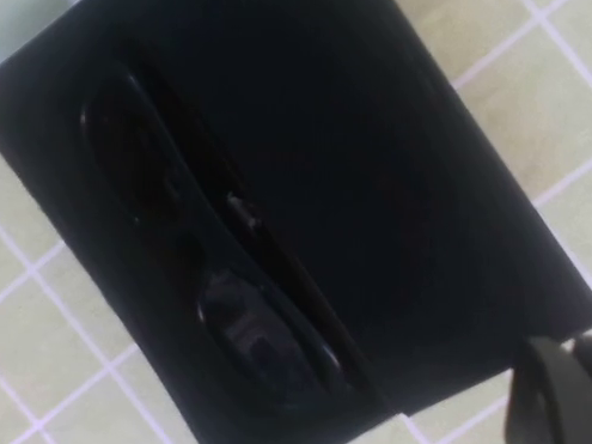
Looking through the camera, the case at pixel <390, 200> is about 8.3 inches away.
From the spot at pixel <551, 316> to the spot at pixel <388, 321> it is 1.8 inches.
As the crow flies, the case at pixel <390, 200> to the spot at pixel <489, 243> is 1.2 inches.
